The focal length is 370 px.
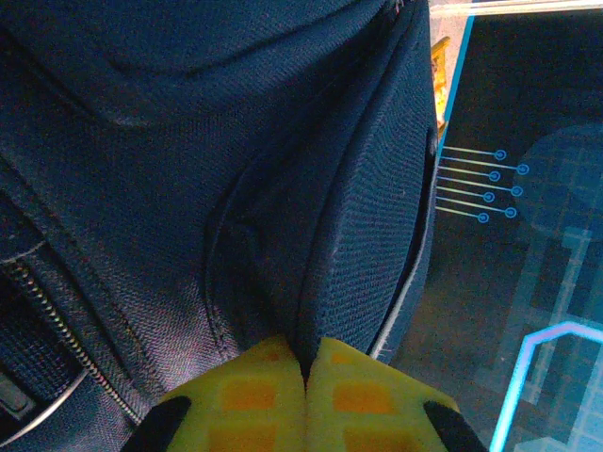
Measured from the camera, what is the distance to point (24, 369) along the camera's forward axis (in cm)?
7.5

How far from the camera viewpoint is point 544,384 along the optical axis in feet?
1.957

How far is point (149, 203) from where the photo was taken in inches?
3.35

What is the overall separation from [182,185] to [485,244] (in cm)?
65.7

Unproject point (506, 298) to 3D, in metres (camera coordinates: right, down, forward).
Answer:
(0.353, 0.125, 0.626)

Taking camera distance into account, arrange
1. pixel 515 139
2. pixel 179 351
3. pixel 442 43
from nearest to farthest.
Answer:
pixel 179 351 → pixel 442 43 → pixel 515 139

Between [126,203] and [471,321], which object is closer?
[126,203]

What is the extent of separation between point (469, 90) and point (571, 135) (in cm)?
17.8

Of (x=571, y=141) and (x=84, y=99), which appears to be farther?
(x=571, y=141)

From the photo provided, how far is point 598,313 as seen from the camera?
0.558 meters

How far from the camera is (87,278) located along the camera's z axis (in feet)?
0.253

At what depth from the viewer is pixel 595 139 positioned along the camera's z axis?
55.8 centimetres

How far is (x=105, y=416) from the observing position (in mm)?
90

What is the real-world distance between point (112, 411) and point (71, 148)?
0.065 meters

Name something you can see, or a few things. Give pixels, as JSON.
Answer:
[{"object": "backpack", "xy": [284, 141]}]

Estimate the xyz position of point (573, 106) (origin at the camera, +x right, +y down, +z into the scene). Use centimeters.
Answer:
(43.0, -18.7, 57.3)

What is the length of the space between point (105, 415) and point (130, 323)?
25 mm

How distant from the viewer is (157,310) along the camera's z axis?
0.093 metres
